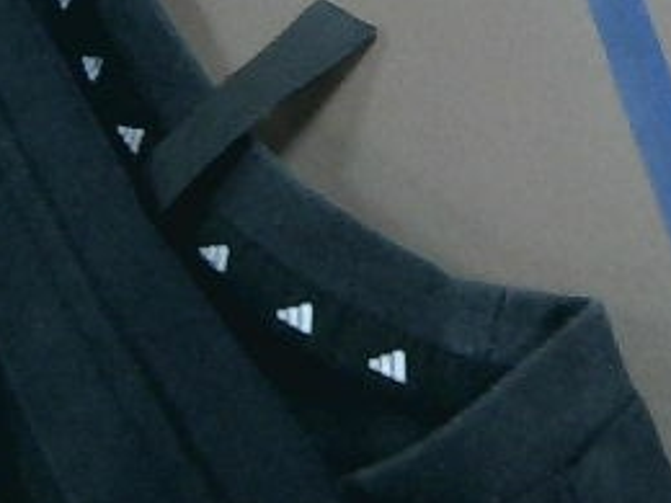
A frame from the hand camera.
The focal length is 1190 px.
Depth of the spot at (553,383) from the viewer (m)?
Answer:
0.180m, roughly.
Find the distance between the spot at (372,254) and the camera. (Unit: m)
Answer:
0.205m or so.
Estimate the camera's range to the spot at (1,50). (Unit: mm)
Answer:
I'd estimate 241mm.
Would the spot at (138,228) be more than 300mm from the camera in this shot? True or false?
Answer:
False
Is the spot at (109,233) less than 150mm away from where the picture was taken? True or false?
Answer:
False
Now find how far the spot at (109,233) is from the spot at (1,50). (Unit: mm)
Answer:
It's about 49mm.
